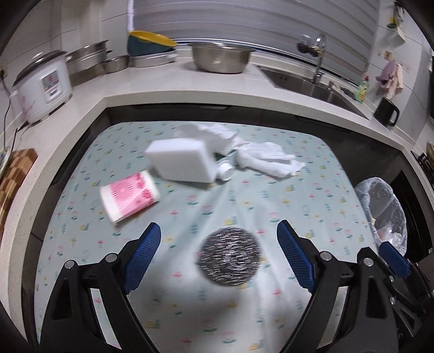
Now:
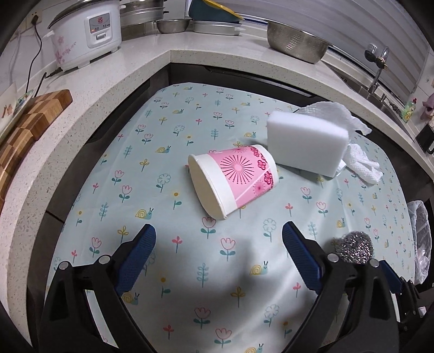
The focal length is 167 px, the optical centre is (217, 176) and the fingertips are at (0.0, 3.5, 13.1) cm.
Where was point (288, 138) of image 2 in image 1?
[162, 161]
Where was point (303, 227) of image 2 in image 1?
[185, 228]
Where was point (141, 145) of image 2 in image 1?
[84, 182]
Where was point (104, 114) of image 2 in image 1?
[59, 163]
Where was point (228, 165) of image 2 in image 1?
[116, 189]
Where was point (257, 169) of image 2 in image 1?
[136, 189]
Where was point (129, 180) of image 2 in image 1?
[76, 207]
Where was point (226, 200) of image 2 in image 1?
[113, 212]
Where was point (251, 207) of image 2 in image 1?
[144, 215]
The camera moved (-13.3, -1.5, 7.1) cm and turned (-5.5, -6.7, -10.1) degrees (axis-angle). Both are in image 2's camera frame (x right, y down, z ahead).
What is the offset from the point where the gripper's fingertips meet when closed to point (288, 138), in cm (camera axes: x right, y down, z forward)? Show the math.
Same point in image 1: (162, 161)
Lens distortion: too large to triangulate
Estimated depth ≈ 18.3 cm
Right of the camera ≈ 8.5 cm
Down from the camera ≈ -4.5 cm
From the fingertips = (right, down, depth) − fingertips = (8.5, -4.5, 18.3) − (0.0, 3.5, 13.1) = (8.5, -8.0, 5.2) cm
Would the fingertips close on that exact spot? no
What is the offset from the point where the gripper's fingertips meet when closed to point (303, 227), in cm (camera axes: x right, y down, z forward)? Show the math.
Same point in image 1: (185, 228)
Lens distortion: too large to triangulate
Estimated depth ≈ 17.5 cm
Right of the camera ≈ 10.3 cm
Down from the camera ≈ 6.1 cm
From the fingertips = (right, down, depth) − fingertips = (10.3, 6.1, 17.5) − (0.0, 3.5, 13.1) = (10.3, 2.6, 4.4) cm
Would the fingertips close on that exact spot? no
